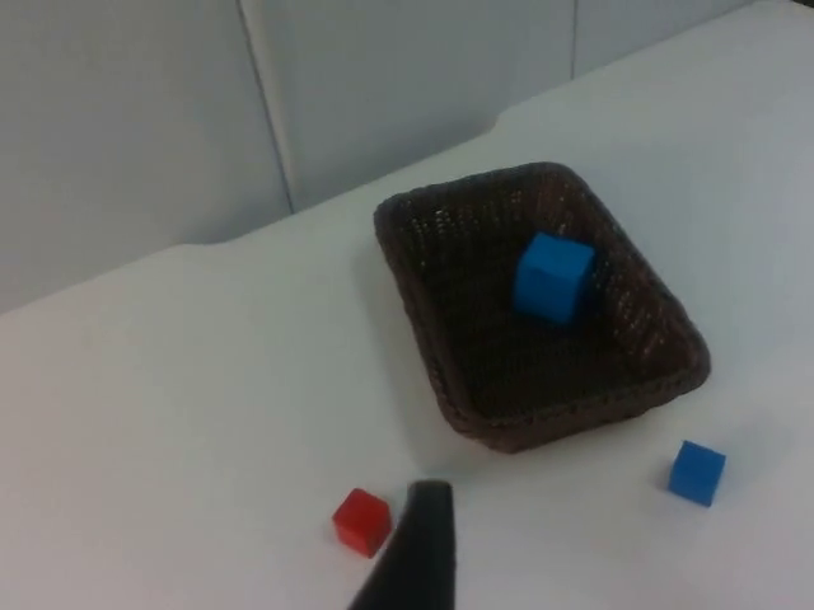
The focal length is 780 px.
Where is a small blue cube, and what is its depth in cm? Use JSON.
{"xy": [696, 470], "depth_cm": 52.6}
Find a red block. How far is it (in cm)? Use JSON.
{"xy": [363, 524], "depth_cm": 51.3}
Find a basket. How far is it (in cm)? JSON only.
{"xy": [522, 381], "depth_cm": 61.4}
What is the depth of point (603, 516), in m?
0.537
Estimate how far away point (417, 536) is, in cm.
12.5
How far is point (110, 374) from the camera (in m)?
0.671
